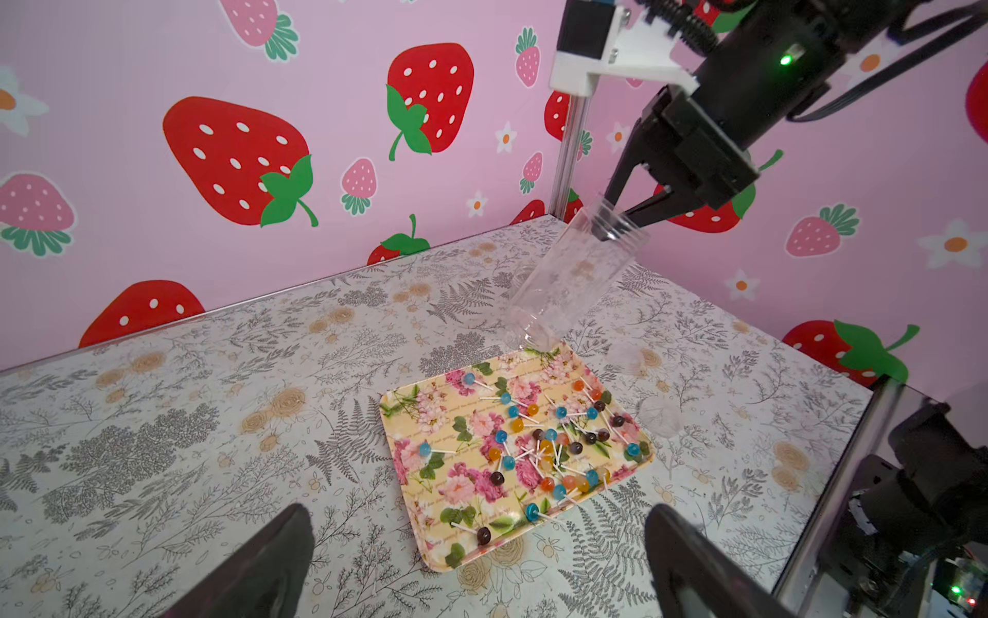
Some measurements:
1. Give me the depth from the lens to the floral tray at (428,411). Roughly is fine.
around 44 cm
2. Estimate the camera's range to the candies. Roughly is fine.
around 41 cm
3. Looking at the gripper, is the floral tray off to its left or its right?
left
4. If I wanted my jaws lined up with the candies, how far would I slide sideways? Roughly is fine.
9 cm to the right
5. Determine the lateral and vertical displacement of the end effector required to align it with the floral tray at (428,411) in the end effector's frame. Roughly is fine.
7 cm to the left / 21 cm down
